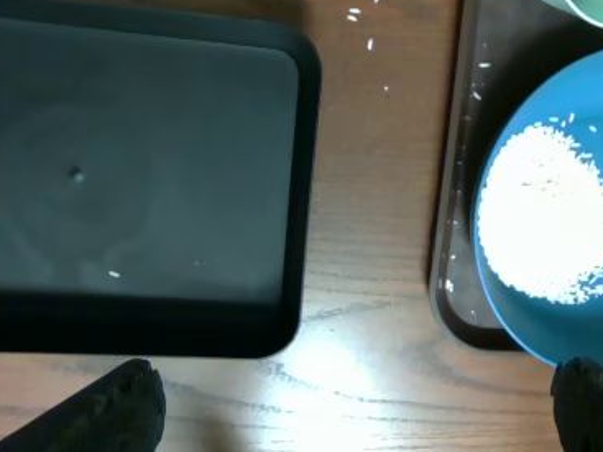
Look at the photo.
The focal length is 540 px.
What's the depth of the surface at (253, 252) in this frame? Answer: 33.4 centimetres.
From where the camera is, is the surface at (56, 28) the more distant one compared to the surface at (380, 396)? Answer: No.
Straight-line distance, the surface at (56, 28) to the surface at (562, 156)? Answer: 30.9 centimetres.
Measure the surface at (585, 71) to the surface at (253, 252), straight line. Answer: 22.4 centimetres.
